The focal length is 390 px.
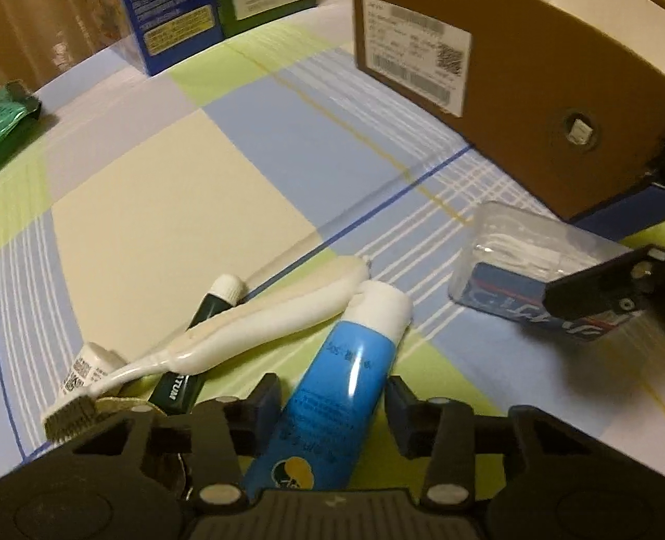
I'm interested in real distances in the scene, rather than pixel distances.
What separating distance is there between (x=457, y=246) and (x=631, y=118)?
11.9 cm

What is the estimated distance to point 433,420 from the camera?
10.0cm

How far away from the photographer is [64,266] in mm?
210

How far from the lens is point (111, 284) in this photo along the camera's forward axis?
20.1 centimetres

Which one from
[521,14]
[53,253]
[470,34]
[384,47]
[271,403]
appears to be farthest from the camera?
[384,47]

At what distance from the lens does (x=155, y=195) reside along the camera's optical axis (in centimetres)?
23.5

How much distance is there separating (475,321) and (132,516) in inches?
6.63

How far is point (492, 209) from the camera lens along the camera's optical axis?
149 mm

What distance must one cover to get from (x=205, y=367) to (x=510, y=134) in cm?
21.2

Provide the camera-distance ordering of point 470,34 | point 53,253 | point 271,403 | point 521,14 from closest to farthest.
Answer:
point 271,403 → point 521,14 → point 470,34 → point 53,253

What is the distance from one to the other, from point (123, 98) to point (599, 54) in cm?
37.6

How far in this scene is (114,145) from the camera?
10.59 inches

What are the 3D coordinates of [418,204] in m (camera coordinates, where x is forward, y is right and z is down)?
(0.220, 0.049, -0.038)

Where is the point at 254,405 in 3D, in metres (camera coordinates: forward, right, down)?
(0.112, -0.024, 0.041)

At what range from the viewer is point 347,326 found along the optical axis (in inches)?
6.20

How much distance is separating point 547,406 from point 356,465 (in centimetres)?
9.2

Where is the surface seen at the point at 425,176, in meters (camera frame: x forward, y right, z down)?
(0.232, 0.058, -0.058)

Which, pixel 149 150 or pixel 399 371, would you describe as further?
pixel 149 150

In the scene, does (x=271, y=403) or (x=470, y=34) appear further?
(x=470, y=34)

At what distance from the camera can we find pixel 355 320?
15.8cm

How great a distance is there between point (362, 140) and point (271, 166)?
63mm

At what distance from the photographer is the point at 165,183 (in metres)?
0.240

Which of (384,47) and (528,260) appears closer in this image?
(528,260)
